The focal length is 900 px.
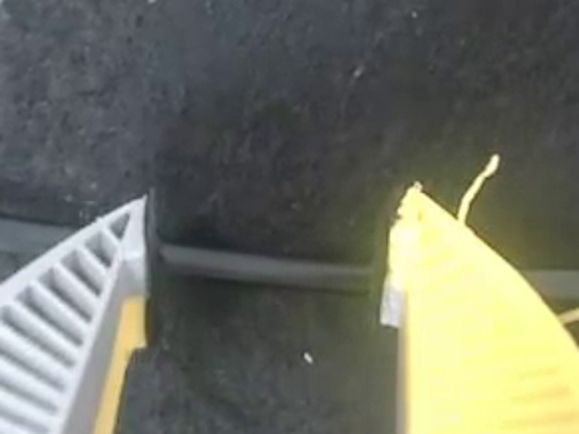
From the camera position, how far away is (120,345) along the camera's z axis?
0.353 feet

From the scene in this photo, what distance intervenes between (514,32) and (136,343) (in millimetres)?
74

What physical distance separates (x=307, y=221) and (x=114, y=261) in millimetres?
40

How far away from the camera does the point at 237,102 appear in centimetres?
13.4

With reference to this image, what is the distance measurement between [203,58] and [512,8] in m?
0.05

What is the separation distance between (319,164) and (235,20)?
25 mm

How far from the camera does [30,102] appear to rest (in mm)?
130

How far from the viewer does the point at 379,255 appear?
142mm

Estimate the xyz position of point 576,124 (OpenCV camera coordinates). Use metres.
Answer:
(0.045, -0.015, 0.143)

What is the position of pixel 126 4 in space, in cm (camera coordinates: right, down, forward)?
(-2.4, -3.1, 12.9)

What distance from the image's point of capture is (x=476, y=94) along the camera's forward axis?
140 millimetres

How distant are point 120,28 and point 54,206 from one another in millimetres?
28

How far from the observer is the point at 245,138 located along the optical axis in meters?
0.14

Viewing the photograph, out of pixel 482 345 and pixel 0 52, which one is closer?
pixel 482 345

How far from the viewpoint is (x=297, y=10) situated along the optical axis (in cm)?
13.3

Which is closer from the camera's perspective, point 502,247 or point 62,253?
point 62,253

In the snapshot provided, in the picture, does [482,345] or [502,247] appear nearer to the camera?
[482,345]

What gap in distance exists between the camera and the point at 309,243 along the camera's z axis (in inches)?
5.53

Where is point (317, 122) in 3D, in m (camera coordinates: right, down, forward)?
(0.004, -0.014, 0.137)

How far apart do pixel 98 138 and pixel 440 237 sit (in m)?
0.05

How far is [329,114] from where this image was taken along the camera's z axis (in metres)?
0.14
